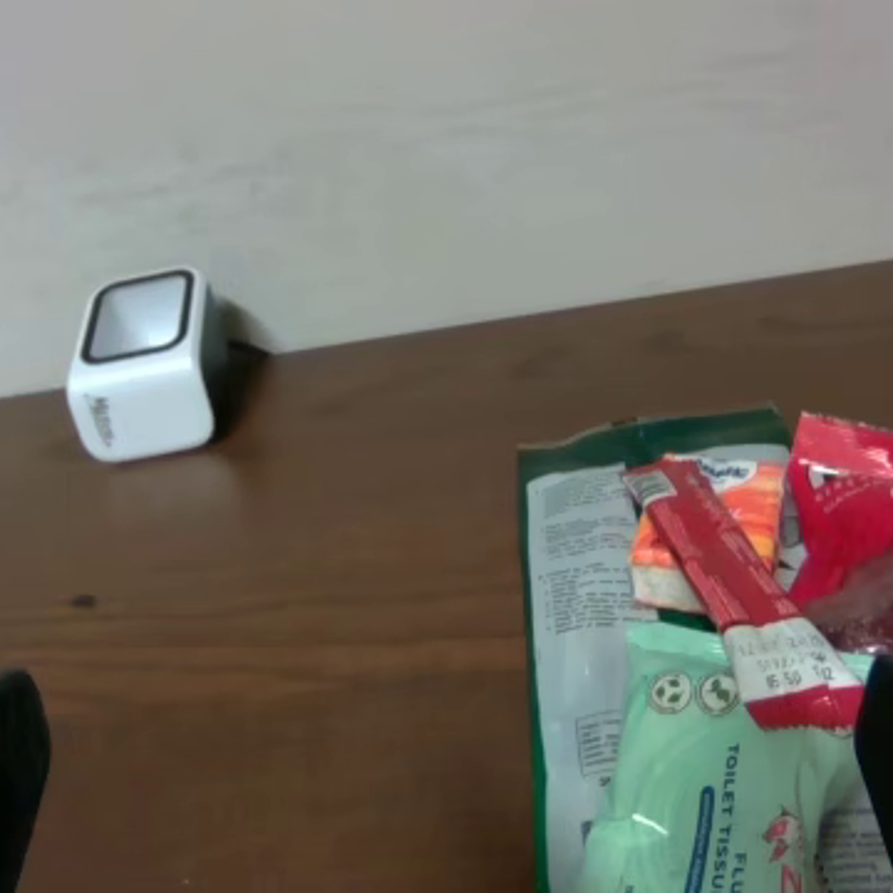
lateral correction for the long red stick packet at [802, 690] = Right.
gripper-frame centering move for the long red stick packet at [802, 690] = Right 3.8in; down 3.0in.
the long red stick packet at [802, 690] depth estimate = 8.4in.
